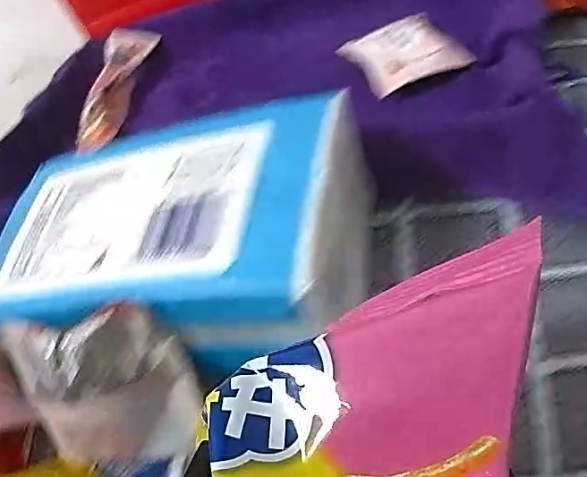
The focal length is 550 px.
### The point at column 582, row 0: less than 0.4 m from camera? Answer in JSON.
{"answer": true}

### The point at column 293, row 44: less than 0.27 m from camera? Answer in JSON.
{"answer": false}

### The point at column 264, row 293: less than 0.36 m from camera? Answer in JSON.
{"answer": true}

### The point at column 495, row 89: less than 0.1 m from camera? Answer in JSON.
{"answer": false}

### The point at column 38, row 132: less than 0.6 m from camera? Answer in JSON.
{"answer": true}

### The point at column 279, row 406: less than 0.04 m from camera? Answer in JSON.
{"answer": false}

